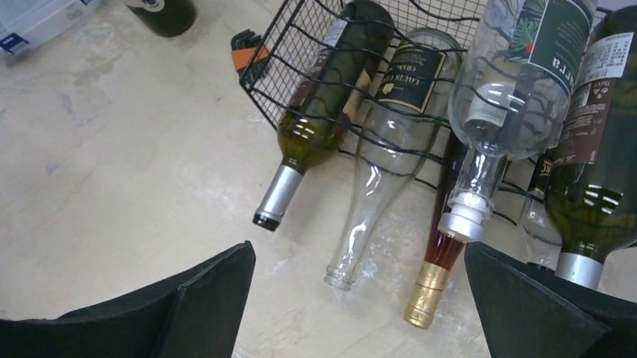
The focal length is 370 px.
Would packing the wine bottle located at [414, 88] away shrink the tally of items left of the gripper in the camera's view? no
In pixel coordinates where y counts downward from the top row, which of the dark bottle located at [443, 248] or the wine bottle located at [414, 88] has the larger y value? the dark bottle
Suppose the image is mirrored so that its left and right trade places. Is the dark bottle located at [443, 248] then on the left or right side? left
